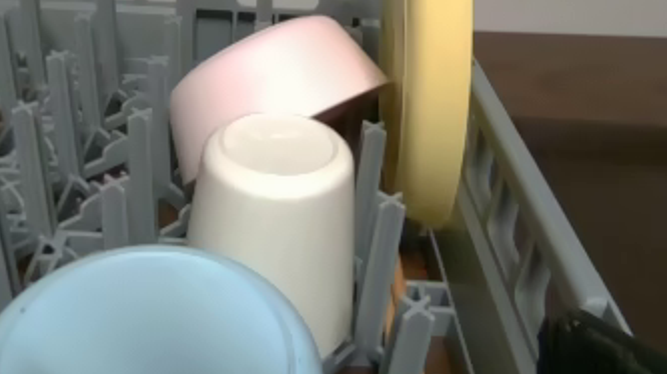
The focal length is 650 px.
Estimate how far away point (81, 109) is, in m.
0.46
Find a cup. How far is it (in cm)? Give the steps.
Location: (271, 207)
Endpoints: (189, 235), (353, 235)
Size in the image = 353 - 189 = 164 px
Real size ~ 6.3 cm
Distance = focal length * real size / size in the image = 650 * 6.3 / 164 = 25.0 cm
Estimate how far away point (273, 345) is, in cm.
18.2
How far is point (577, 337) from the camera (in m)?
0.08
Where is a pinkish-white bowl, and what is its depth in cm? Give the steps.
Location: (299, 67)
Endpoints: (172, 132), (353, 42)
Size in the image = sqrt((353 - 172)**2 + (132 - 42)**2) = 202 px
Real size ~ 10.0 cm
Distance = focal length * real size / size in the image = 650 * 10.0 / 202 = 32.2 cm
